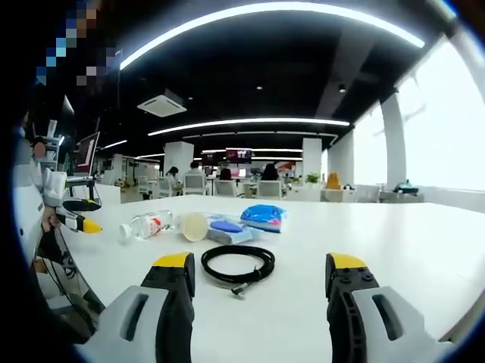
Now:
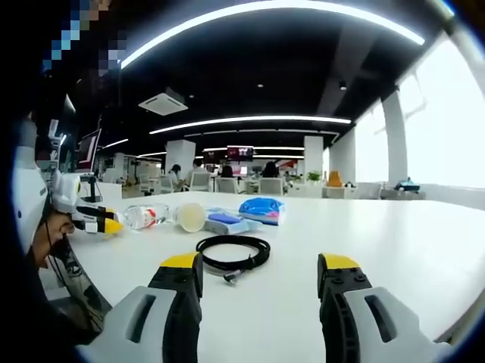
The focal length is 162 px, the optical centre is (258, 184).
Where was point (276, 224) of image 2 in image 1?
[279, 231]
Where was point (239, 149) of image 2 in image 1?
[238, 151]
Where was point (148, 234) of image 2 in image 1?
[150, 241]
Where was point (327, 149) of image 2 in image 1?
[326, 151]
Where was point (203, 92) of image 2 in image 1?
[202, 94]
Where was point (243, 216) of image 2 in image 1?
[245, 224]
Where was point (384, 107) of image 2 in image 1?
[383, 109]
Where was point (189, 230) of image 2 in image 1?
[191, 239]
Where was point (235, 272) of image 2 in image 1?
[242, 285]
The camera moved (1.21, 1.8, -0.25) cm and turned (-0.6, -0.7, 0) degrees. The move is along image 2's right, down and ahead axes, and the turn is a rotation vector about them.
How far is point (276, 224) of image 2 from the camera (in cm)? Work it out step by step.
Same point in image 1: (279, 231)
Lens distortion: small
Without the rotation = (279, 231) rotated by (0.6, 0.7, 0) degrees = (281, 229)
Disparity in x = 281 − 276 = 5 px, too small to triangulate
Estimated depth ≈ 46.8 cm
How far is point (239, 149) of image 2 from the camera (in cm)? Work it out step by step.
Same point in image 1: (238, 151)
Lens distortion: small
Without the rotation = (238, 151) rotated by (0.6, 0.7, 0) degrees = (240, 149)
Disparity in x = 240 − 239 = 1 px, too small to triangulate
Estimated depth ≈ 372.8 cm
